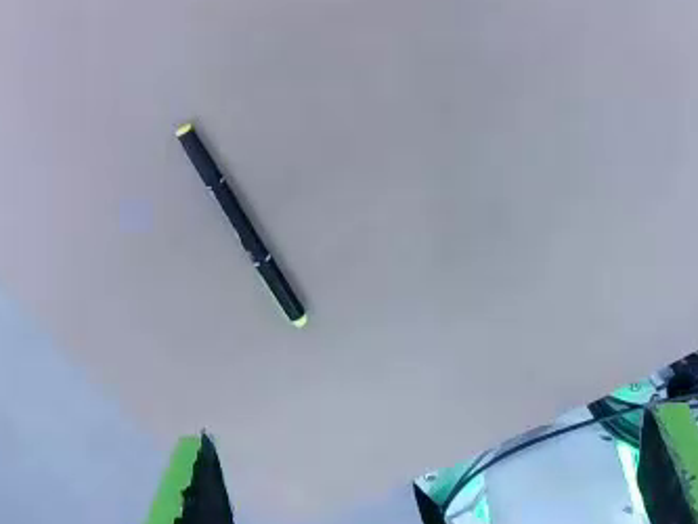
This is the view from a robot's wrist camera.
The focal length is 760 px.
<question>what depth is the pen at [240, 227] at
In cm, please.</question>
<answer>41</answer>
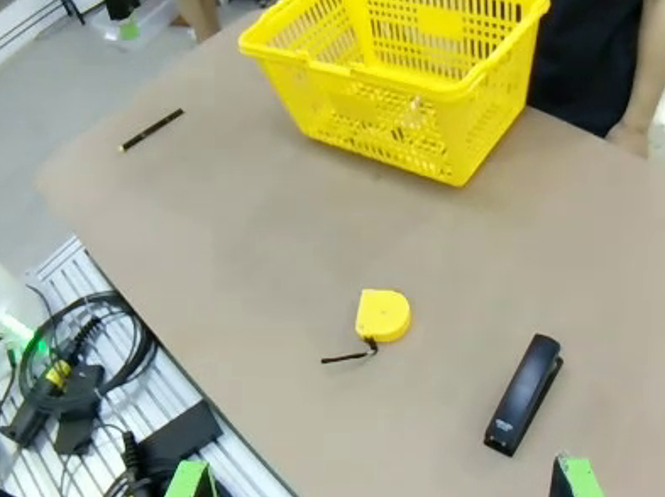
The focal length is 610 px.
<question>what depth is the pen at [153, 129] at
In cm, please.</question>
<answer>105</answer>
